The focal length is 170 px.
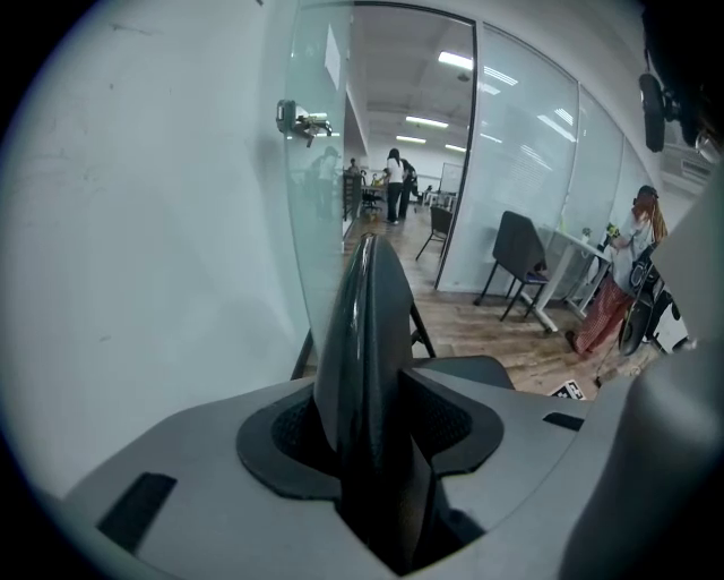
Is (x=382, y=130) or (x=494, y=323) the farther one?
(x=382, y=130)

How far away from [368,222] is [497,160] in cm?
291.0

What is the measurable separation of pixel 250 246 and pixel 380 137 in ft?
17.381

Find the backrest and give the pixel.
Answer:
[365,339]

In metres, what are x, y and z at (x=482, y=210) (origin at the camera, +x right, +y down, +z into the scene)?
(0.906, -0.618, 1.122)

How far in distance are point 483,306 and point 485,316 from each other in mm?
143

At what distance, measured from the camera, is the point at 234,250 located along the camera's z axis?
352mm

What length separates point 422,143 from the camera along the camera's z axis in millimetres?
3773

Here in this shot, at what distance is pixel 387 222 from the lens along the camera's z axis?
12.321 ft

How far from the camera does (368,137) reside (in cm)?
381.1

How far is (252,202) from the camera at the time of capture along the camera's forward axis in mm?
388

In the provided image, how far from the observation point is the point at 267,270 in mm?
511

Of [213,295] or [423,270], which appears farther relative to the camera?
[423,270]

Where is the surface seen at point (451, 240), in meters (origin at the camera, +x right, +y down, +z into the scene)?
(0.696, -0.394, 1.290)

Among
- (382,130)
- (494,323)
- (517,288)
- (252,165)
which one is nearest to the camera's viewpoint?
(252,165)

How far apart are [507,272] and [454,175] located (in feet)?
13.418

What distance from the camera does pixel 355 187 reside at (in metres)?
3.375

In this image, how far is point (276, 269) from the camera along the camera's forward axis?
566 millimetres
